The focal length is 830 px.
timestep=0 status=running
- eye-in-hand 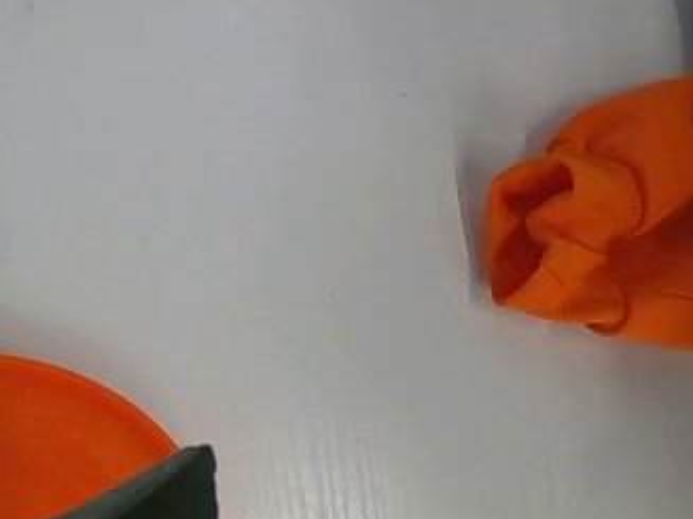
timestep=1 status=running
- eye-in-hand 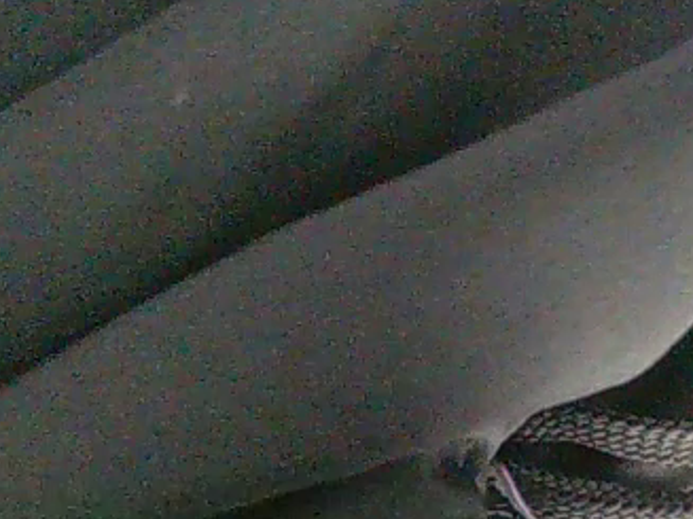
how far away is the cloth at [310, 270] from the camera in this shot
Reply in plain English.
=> Estimated at 93 millimetres.
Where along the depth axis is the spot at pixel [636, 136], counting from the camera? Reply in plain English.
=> Roughly 95 millimetres from the viewpoint.
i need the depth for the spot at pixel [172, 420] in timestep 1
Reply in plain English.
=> 92 millimetres or so.
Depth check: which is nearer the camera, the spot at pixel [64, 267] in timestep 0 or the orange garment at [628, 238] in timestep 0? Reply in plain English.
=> That's the spot at pixel [64, 267] in timestep 0.
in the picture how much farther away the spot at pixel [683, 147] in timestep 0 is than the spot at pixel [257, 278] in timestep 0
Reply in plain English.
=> That's about 82 millimetres.
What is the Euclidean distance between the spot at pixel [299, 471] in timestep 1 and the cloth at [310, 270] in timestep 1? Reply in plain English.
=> Around 23 millimetres, point to point.
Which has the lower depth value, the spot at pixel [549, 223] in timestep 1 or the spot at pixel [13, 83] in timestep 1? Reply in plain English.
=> The spot at pixel [549, 223] in timestep 1 is closest.
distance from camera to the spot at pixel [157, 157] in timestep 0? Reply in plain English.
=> That's 315 millimetres.
